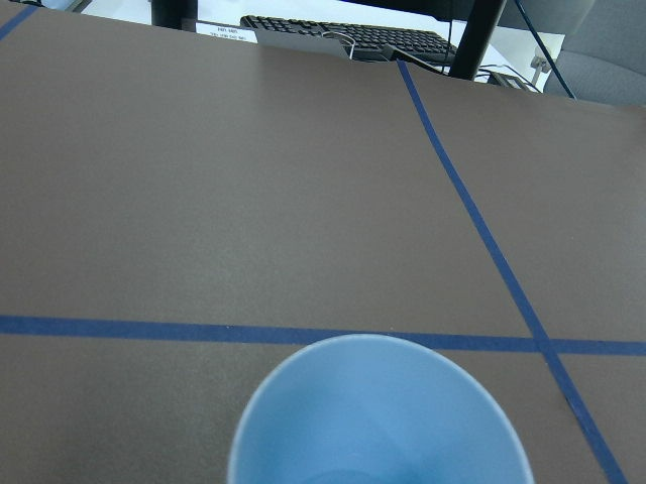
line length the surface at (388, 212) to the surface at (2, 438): 250 mm.
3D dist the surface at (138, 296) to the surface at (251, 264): 63 mm.
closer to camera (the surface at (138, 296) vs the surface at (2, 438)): The surface at (2, 438).
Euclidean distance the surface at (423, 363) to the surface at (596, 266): 234 mm.
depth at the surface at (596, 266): 338 mm.
